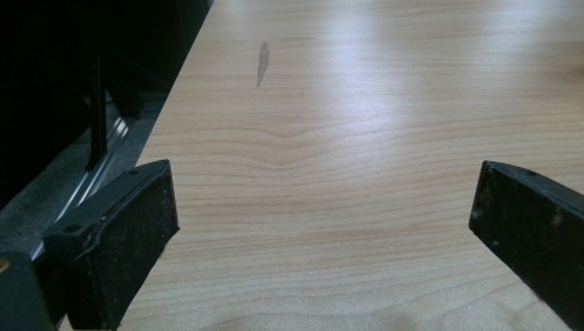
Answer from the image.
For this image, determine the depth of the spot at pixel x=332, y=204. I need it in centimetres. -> The depth is 16.8 centimetres.
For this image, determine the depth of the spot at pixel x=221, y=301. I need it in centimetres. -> The depth is 13.2 centimetres.
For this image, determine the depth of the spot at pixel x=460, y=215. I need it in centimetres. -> The depth is 15.8 centimetres.
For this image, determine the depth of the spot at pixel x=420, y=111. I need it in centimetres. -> The depth is 22.8 centimetres.
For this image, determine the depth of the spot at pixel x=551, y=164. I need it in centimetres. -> The depth is 18.0 centimetres.
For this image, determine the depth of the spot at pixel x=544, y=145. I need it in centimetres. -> The depth is 19.3 centimetres.
